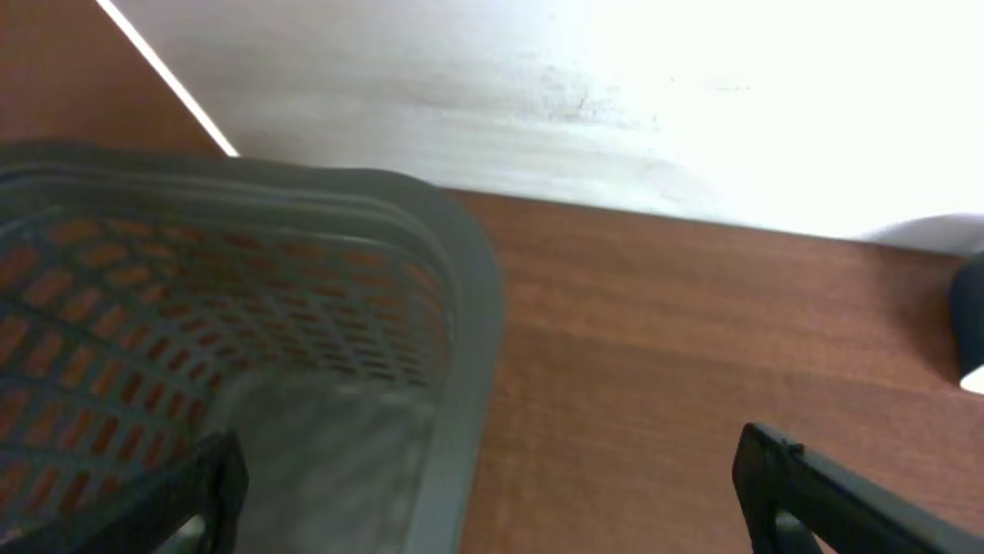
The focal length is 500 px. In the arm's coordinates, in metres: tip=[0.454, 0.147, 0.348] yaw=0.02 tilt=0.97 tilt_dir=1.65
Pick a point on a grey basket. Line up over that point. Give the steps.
Grey basket: at (254, 297)
Going straight down, the gripper lands at: (526, 533)
Error right in the image ~ -0.173 m
Error up in the image ~ 0.130 m
Image right, in the arm's axes = (cos(yaw), sin(yaw)) = (cos(0.02), sin(0.02)) = (1.000, 0.020)
Image up, in the arm's axes = (-sin(yaw), cos(yaw)) = (-0.020, 1.000)
Move = error right * image right + error up * image up = -0.173 * (1.000, 0.020) + 0.130 * (-0.020, 1.000) = (-0.176, 0.127) m
Target = tip + move = (0.454, 0.147) + (-0.176, 0.127) = (0.278, 0.274) m
Length of the move = sqrt((-0.176)**2 + 0.127**2) = 0.217 m
Lined up before moving (within 0.02 m)? 0.217 >= 0.02, so no
